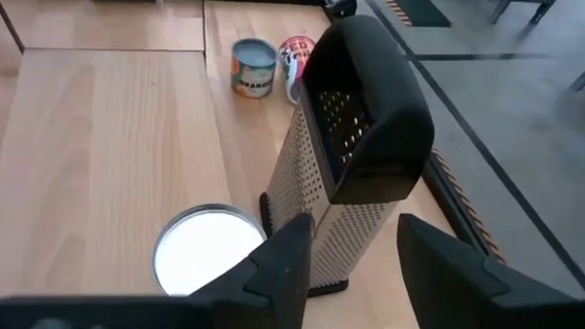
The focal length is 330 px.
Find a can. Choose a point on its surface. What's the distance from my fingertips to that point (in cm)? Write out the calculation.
Where the fingertips would meet: pixel (354, 234), depth ~ 10.9 cm
Can: pixel (254, 52), depth ~ 45.9 cm
Forward = object depth - fingertip depth = 45.9 - 10.9 = 35.0 cm
Right of the fingertips ~ -10.4 cm
Down from the fingertips ~ -19.1 cm
Distance = sqrt(forward**2 + right**2 + down**2) = sqrt(35.0**2 + (-10.4)**2 + (-19.1)**2) = 41.2 cm
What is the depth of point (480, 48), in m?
2.538
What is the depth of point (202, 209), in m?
0.216
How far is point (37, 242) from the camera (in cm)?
26.8
